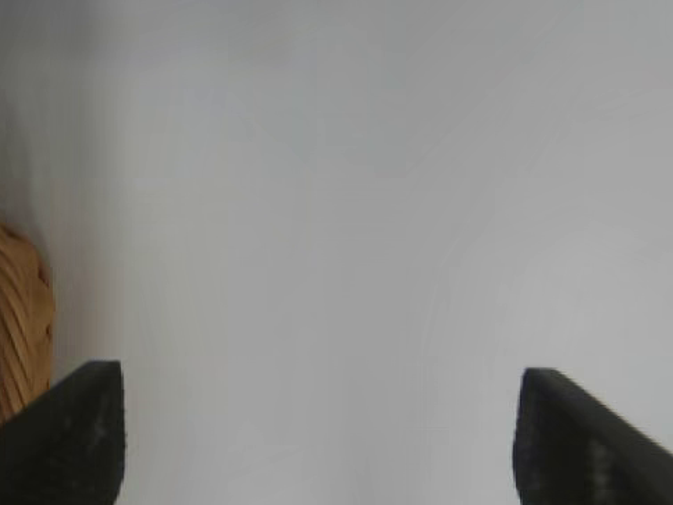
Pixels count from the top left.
Let me check the distance from the surface at (168, 367) to the surface at (591, 500).
1. 0.026 metres
2. 0.055 metres
3. 0.240 metres
4. 0.115 metres
Answer: 3
Depth of the surface at (209, 270) from the viewer?
1. 0.623 metres
2. 0.301 metres
Answer: 2
Checking: how far is the surface at (209, 270) from the surface at (207, 281)?
Answer: 0.005 metres
Depth to the surface at (565, 454), please.
1. 0.223 metres
2. 0.048 metres
3. 0.023 metres
4. 0.104 metres
Answer: 4
Distance of the surface at (565, 454) relative to the surface at (608, 266)?
1. 0.207 metres
2. 0.126 metres
3. 0.077 metres
4. 0.339 metres
Answer: 1
